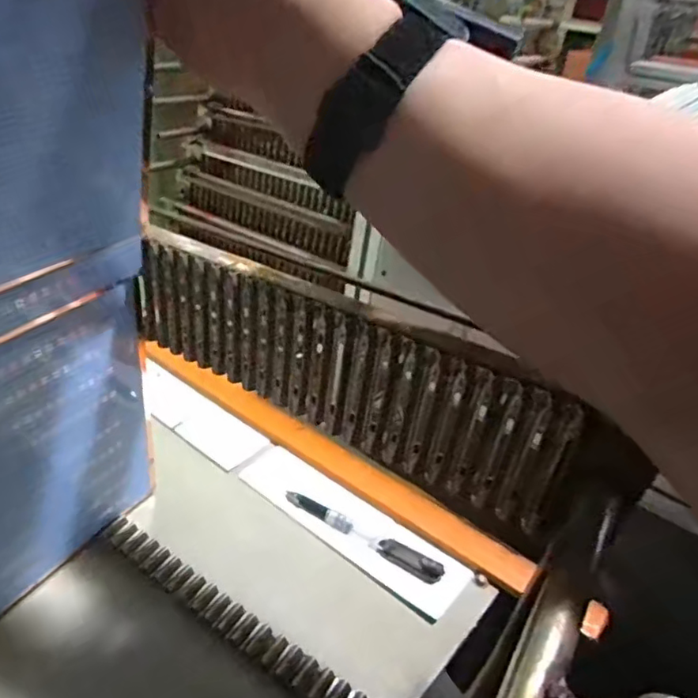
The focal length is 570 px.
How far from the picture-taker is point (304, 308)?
318 mm

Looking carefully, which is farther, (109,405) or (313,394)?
(109,405)

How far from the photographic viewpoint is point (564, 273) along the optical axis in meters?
0.218

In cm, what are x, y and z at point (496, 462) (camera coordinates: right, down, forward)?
(7.2, 5.7, 29.8)

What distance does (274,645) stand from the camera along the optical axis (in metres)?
0.393

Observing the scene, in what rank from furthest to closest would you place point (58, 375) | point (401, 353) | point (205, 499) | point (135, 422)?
1. point (205, 499)
2. point (135, 422)
3. point (58, 375)
4. point (401, 353)

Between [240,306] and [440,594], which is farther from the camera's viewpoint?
[440,594]

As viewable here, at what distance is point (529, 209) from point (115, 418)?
0.323 meters

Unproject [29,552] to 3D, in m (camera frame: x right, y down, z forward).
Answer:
(-0.240, 0.154, 0.395)

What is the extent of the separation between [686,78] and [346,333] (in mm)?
971

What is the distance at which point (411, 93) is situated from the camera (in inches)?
8.52

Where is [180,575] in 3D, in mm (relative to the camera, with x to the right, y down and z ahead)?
(-130, 176, 423)

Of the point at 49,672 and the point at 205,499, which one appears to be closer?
the point at 49,672

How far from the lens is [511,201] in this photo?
213 mm

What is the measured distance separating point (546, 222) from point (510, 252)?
18 millimetres

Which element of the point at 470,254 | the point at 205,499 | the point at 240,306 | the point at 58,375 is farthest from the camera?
the point at 205,499

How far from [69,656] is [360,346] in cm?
31.2

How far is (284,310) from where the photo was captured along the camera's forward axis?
1.063 feet

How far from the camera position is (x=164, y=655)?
388 mm

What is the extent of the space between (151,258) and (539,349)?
0.789 feet

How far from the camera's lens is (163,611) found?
40.9cm

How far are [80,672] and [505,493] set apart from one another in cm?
31.8

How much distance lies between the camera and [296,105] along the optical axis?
245 millimetres
